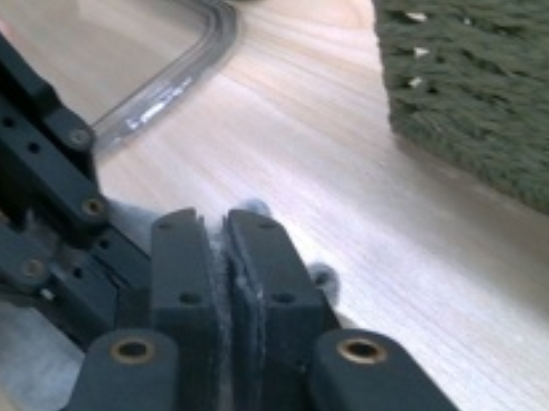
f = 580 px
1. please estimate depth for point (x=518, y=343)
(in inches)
about 5.8 inches
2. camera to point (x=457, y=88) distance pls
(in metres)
about 0.160 metres
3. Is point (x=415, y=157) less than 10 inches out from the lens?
yes
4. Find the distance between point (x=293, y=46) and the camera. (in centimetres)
about 23.8 centimetres
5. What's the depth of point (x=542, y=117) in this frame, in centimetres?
about 14.4 centimetres
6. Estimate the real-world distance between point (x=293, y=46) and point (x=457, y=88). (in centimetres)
about 9.4 centimetres
